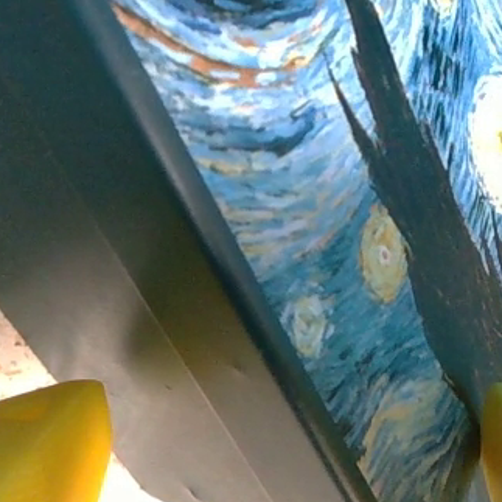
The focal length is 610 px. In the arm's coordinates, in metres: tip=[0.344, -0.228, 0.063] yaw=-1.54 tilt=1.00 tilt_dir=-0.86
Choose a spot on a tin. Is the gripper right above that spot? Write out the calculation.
Tin: at (299, 131)
Where the gripper would land: (292, 414)
Error right in the image: about -0.026 m
Error up in the image: about 0.037 m
Image right, in the arm's axes = (cos(yaw), sin(yaw)) = (cos(-1.54), sin(-1.54)) = (0.031, -1.000)
Image up, in the arm's axes = (-sin(yaw), cos(yaw)) = (1.000, 0.031)
Move = error right * image right + error up * image up = -0.026 * (0.031, -1.000) + 0.037 * (1.000, 0.031) = (0.036, 0.027) m
Target = tip + move = (0.344, -0.228) + (0.036, 0.027) = (0.380, -0.201) m
Length of the move = sqrt(0.036^2 + 0.027^2) = 0.045 m
Lined up (within 0.02 m)? 0.045 >= 0.02, so no
